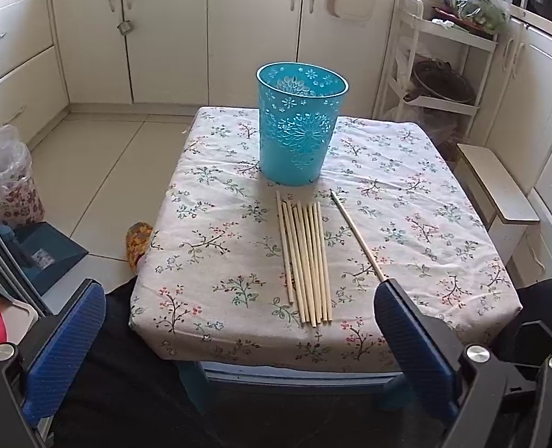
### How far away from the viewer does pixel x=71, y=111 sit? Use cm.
~141.4 cm

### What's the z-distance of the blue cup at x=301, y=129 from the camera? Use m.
~0.436 m

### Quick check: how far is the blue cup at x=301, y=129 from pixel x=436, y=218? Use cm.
~25.9 cm

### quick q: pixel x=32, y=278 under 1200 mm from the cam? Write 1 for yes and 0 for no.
1

